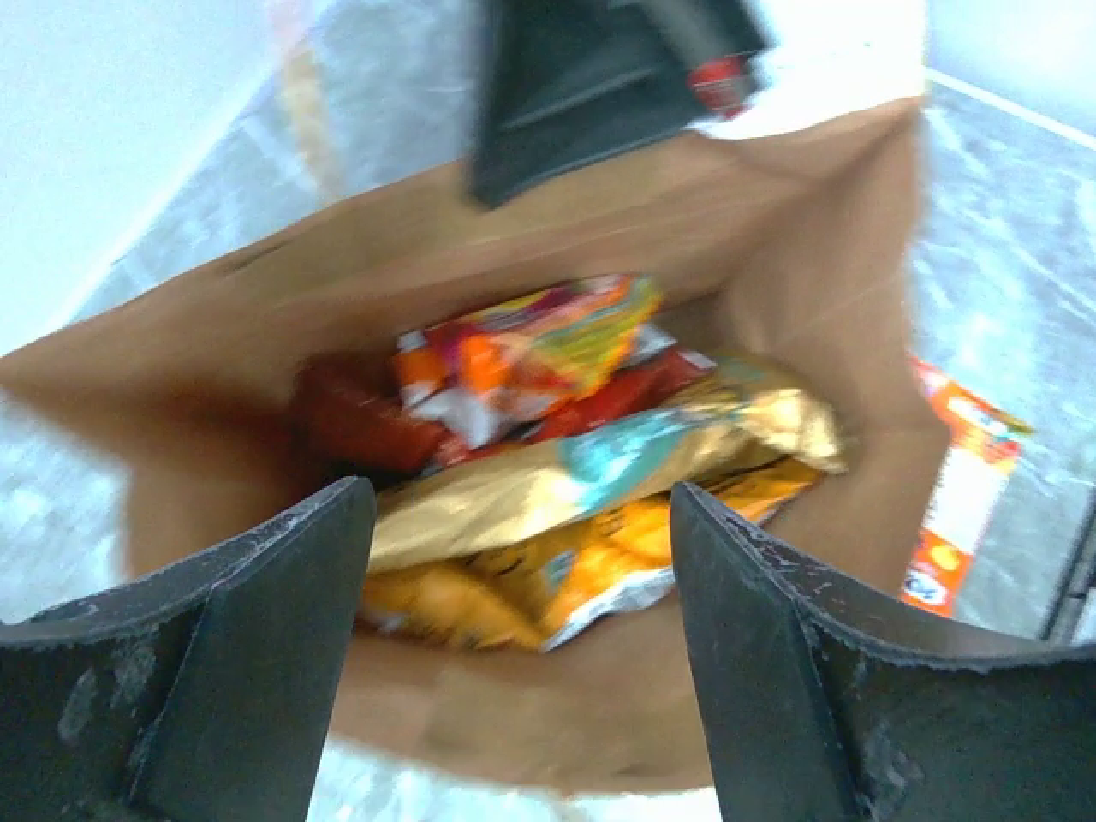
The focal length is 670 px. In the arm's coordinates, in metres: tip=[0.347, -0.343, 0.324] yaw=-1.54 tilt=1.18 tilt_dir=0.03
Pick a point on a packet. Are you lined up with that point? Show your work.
Packet: at (482, 372)
Spot straight below the gripper: (560, 573)
Error right in the picture ~ -0.033 m
Error up in the picture ~ 0.082 m
Picture right, in the arm's axes = (cos(yaw), sin(yaw)) = (cos(-1.54), sin(-1.54)) = (0.031, -1.000)
Picture up, in the arm's axes = (-sin(yaw), cos(yaw)) = (1.000, 0.031)
Move = error right * picture right + error up * picture up = -0.033 * (0.031, -1.000) + 0.082 * (1.000, 0.031) = (0.081, 0.036) m
New position = tip + move = (0.347, -0.343) + (0.081, 0.036) = (0.428, -0.307) m
Length of the move = sqrt(0.081**2 + 0.036**2) = 0.089 m
Lined up (within 0.02 m)? 0.089 >= 0.02, so no
